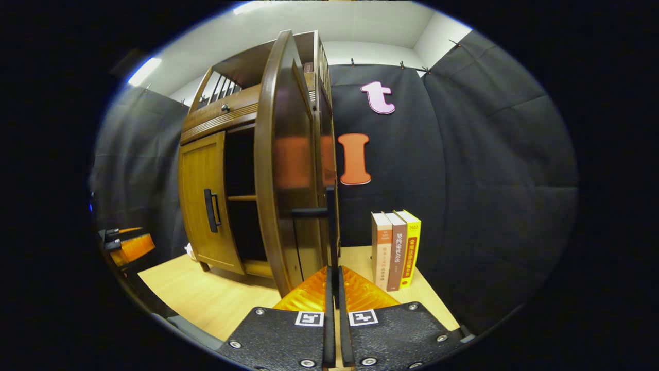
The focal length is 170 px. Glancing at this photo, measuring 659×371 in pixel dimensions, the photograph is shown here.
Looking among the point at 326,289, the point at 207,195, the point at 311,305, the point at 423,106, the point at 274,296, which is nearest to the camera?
the point at 311,305

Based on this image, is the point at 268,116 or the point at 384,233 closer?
the point at 268,116

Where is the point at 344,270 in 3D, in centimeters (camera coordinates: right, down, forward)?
(1.2, 7.9, 12.7)

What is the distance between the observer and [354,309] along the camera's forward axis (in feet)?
0.22

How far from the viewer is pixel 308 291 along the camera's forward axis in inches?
3.66

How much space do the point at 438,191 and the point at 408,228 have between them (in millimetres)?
602

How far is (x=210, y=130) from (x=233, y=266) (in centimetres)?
53.2

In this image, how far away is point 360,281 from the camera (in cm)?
10.5

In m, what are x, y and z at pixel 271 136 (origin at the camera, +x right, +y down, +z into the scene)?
(-0.035, -0.035, 0.088)

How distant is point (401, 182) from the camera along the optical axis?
0.87 m

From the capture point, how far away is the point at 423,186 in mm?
838

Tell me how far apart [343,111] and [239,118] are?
0.67 metres

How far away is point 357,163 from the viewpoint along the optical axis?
2.965 ft

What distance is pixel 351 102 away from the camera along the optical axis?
2.885ft

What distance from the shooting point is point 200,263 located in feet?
1.64

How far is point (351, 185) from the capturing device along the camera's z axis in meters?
0.92

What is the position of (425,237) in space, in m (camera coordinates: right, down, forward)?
(0.568, 0.325, 0.838)

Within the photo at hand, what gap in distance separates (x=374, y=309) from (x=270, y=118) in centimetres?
13.6

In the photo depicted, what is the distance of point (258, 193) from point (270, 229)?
0.03m

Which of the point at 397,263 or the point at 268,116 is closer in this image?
the point at 268,116

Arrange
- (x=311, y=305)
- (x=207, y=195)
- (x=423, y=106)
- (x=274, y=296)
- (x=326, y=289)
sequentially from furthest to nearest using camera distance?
(x=423, y=106), (x=274, y=296), (x=207, y=195), (x=326, y=289), (x=311, y=305)

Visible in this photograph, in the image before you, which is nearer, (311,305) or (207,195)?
(311,305)

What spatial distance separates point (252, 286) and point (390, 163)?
0.95m
